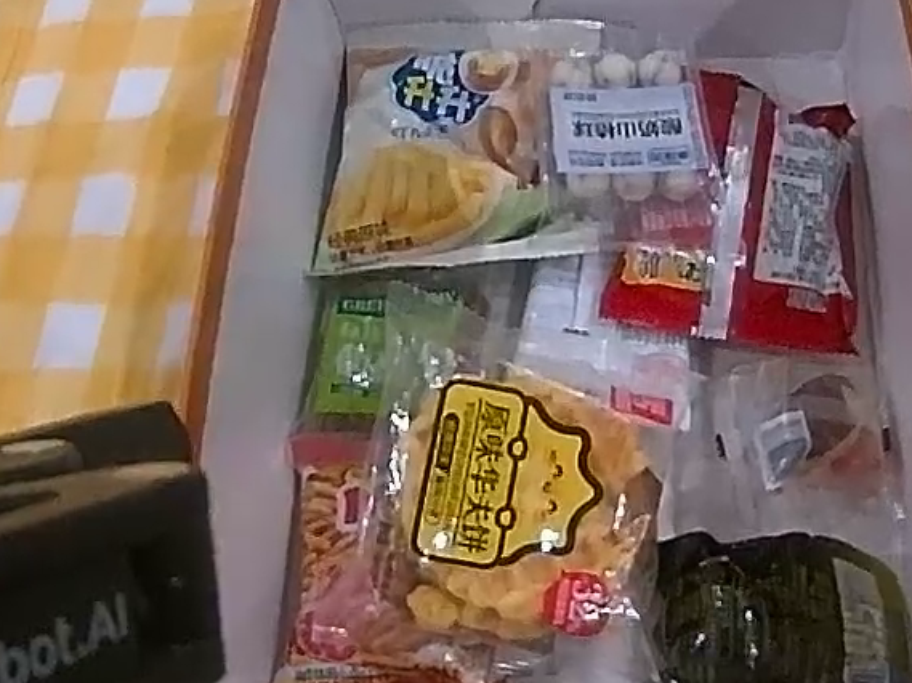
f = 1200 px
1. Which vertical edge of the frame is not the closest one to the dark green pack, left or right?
left
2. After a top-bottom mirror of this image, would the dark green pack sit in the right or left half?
right
